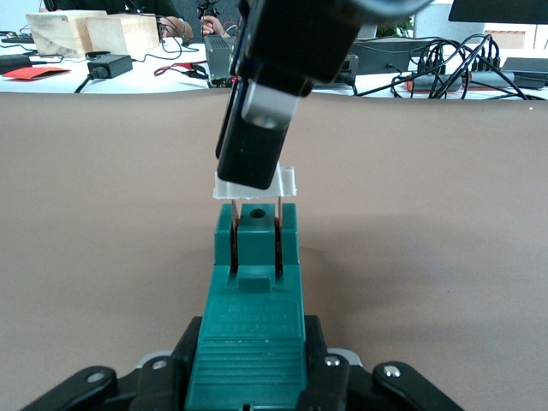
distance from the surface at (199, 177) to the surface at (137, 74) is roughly 51cm
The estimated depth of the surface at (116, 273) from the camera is 20cm.
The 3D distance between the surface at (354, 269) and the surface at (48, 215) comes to 23cm.
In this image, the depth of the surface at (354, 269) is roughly 20cm.
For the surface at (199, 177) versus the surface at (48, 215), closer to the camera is the surface at (48, 215).
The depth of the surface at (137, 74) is 68cm.
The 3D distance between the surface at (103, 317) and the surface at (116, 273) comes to 3cm.
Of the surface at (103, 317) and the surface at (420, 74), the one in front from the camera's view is the surface at (103, 317).
